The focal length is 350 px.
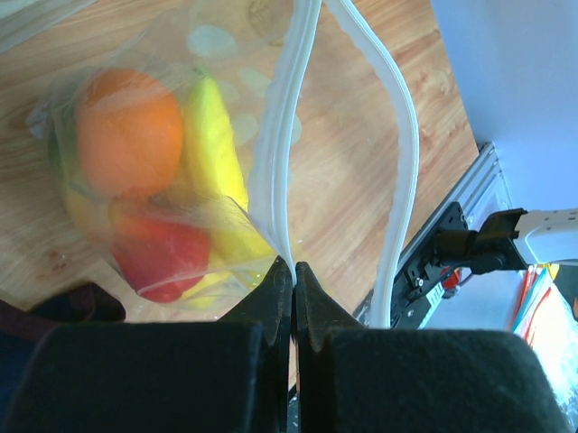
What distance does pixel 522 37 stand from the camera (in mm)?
607

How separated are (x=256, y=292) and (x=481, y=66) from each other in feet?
2.478

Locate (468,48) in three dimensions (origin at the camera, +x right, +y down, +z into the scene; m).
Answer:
(0.332, -0.328, 0.667)

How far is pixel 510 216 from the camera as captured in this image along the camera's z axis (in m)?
0.508

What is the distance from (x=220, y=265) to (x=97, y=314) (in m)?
0.137

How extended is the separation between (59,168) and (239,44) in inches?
8.76

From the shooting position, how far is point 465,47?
0.669 metres

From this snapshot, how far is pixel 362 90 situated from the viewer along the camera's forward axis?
1.664 feet

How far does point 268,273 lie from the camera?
0.122 m

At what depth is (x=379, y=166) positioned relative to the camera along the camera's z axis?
1.730 feet

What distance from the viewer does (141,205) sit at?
21.4 centimetres

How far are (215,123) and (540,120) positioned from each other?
2.325 ft

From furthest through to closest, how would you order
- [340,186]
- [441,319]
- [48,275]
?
[441,319] → [340,186] → [48,275]

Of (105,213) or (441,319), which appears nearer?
(105,213)

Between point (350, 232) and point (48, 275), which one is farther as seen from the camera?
point (350, 232)

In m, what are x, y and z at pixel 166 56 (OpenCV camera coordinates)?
(-0.120, -0.154, 0.329)

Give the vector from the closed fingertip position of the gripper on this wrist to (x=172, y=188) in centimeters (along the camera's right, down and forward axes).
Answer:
(-7.4, -3.7, 6.6)

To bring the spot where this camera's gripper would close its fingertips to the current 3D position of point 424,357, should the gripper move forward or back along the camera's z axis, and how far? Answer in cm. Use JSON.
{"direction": "back", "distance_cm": 11.7}

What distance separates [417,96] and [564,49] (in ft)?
0.842

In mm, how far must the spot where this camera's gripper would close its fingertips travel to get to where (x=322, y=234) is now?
310

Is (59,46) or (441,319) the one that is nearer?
(59,46)

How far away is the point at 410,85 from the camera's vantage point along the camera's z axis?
0.579m

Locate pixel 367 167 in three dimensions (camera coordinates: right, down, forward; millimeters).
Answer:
(105, -76, 511)

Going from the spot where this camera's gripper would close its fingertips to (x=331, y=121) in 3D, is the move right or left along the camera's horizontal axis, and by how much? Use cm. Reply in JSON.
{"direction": "right", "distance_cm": 5.0}

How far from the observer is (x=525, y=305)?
2.729 feet

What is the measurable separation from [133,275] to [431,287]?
1.657 feet

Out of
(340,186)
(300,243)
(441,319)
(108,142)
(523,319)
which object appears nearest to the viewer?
(108,142)
